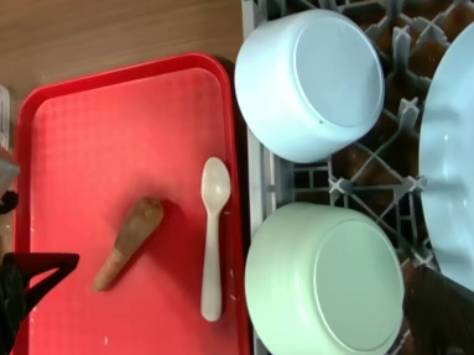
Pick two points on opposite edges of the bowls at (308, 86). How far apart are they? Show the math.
Real size ≈ 11.2 cm
Endpoints: (238, 106), (380, 66)
Size in the image = √((380 − 238)² + (106 − 66)²) = 148 px
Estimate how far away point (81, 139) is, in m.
0.493
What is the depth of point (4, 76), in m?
0.569
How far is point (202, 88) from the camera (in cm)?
43.8
